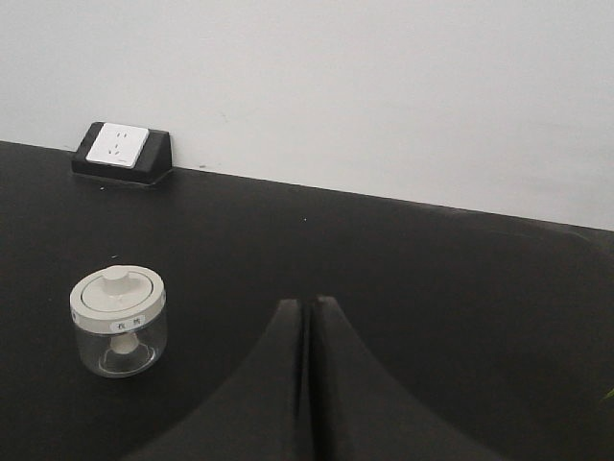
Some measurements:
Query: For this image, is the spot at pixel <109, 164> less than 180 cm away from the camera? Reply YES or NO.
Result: YES
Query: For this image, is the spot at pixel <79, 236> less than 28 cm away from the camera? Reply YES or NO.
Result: NO
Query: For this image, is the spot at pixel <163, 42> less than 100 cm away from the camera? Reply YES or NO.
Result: YES
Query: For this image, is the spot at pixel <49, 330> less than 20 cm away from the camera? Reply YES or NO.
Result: NO
